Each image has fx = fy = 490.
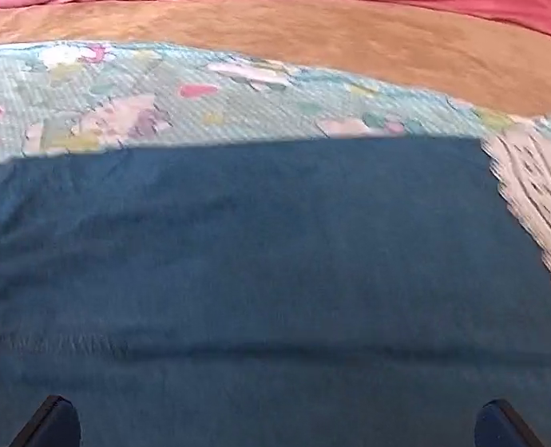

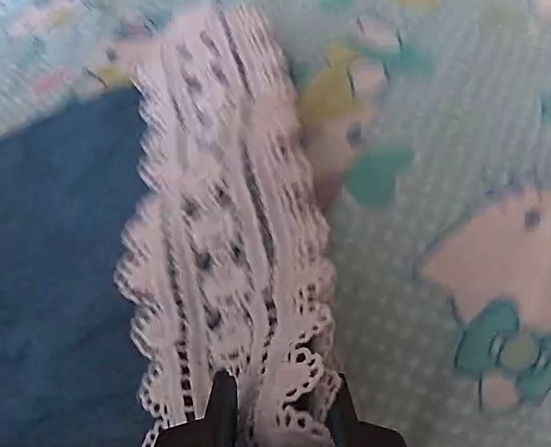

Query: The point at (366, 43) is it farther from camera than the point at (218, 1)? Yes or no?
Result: No.
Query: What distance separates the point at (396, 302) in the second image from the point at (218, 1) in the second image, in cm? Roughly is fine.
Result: 23
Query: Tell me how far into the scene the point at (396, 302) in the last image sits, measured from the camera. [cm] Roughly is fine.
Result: 15
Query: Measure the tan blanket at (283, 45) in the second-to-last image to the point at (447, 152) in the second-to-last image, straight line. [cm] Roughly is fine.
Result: 25
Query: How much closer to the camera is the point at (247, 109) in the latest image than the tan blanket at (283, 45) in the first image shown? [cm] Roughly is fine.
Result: 32
